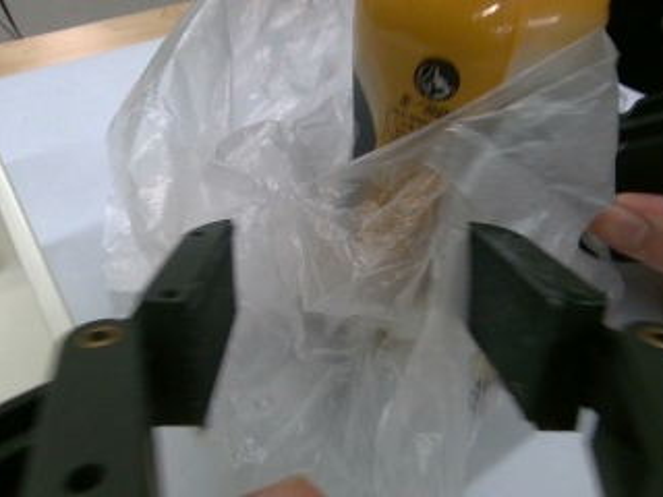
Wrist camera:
The range from the camera to the point at column 471, row 158 is 4.4 inches.
The vector from the point at column 641, row 208 to the point at column 510, row 363 has a length of 3.7 inches.
The camera's distance to the point at column 164, row 342 comes out to 2.9 inches.
When the point at column 100, row 230 and the point at column 510, row 363 are compared by distance to the camera, the closer is the point at column 510, row 363.
In this photo, of the point at column 593, row 241 and the point at column 641, row 208, the one closer to the camera is the point at column 641, row 208.
The distance from the camera to the point at column 473, row 145 is 4.4 inches.
